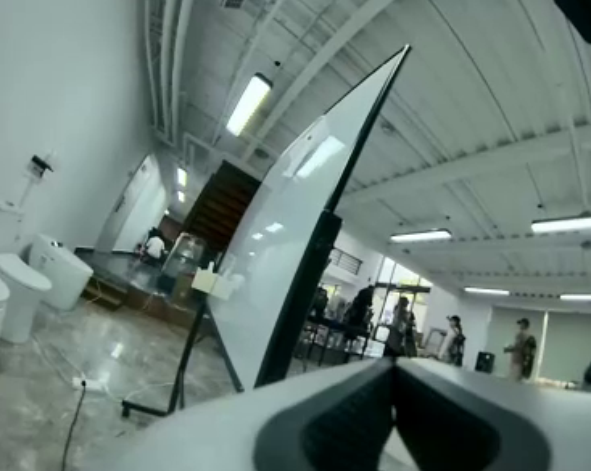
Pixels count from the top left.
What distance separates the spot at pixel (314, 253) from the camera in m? 0.35m
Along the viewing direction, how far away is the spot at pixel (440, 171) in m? 2.20m
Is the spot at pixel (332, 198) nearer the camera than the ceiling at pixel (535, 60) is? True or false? True
